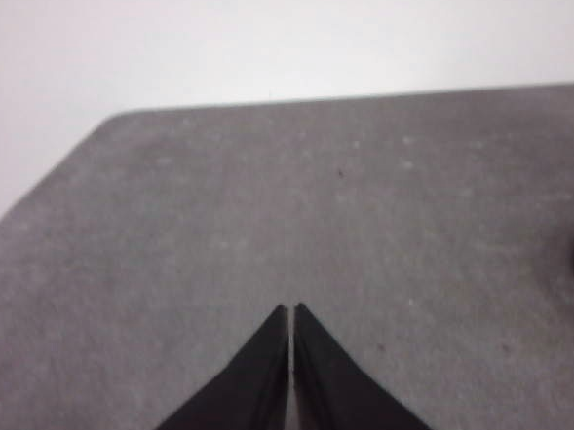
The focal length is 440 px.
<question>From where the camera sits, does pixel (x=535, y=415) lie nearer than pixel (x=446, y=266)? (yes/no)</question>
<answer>Yes</answer>
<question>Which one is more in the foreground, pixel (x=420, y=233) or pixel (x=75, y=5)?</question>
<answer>Pixel (x=420, y=233)</answer>
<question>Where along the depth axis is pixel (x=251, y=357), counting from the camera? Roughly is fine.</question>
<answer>Approximately 9 centimetres</answer>
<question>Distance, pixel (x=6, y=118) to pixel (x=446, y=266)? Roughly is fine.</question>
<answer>Approximately 70 centimetres</answer>
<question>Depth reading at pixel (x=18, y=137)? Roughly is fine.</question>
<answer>Approximately 72 centimetres</answer>
